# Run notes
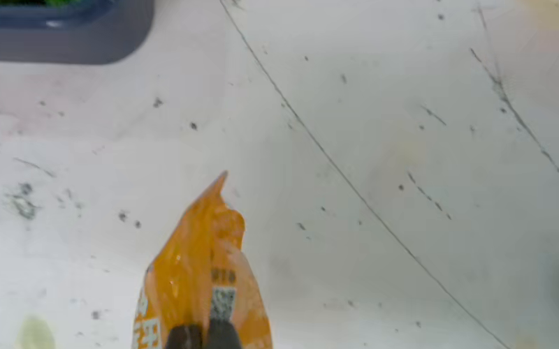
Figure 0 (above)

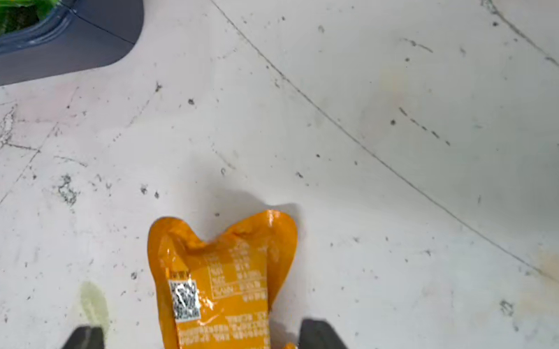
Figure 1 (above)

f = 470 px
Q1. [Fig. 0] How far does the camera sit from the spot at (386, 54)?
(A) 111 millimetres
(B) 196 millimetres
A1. B

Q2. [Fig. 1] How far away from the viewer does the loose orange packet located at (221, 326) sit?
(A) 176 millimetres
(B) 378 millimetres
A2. A

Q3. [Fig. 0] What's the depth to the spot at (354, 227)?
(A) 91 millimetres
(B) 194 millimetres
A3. B

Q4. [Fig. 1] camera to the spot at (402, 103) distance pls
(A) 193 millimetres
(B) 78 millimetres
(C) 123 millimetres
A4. A

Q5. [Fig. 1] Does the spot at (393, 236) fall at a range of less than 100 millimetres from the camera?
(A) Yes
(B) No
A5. B

